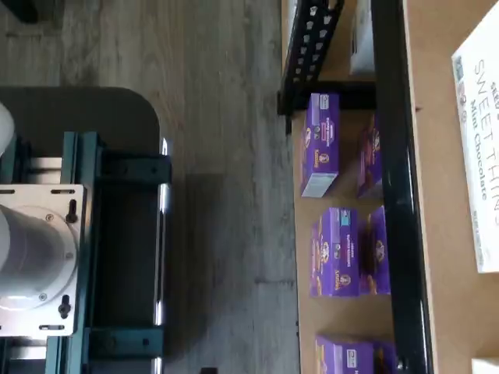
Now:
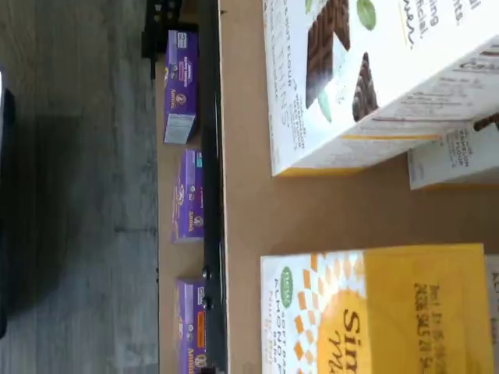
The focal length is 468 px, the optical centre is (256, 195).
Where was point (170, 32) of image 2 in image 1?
[312, 95]
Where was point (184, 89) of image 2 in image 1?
[327, 149]
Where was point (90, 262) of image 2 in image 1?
[233, 312]
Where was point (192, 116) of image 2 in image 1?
[334, 174]
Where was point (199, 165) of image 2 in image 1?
[344, 223]
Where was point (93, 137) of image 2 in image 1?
[235, 192]
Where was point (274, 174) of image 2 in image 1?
[481, 271]
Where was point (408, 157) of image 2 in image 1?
out of view
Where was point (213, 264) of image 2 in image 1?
[408, 358]
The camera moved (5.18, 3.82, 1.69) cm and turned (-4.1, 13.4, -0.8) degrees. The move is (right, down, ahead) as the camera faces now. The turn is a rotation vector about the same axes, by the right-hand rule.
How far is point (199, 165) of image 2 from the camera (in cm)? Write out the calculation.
Same point in image 1: (344, 223)
Lens distortion: small
With the camera's turn undone = (344, 223) rotated by (4.1, -13.4, 0.8) degrees = (233, 190)
Shift in x = 233 - 199 = 34 px
Pixels from centre = 233 - 256 = -23 px
Depth = (focal length * move right - pixels from centre * move ahead) / shift = (468 * 5.18 - (-23) * 1.69) / 34 = (2424.24 - (-38.87)) / 34 = 2463.11 / 34 = 72.4 cm
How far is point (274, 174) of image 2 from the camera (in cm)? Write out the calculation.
Same point in image 1: (481, 271)
Lens distortion: small
With the camera's turn undone = (481, 271) rotated by (4.1, -13.4, 0.8) degrees = (356, 234)
Shift in x = 356 - 274 = 82 px
Pixels from centre = 356 - 256 = 100 px
Depth = (focal length * move right - pixels from centre * move ahead) / shift = (468 * 5.18 - 100 * 1.69) / 82 = (2424.24 - 169) / 82 = 2255.24 / 82 = 27.5 cm
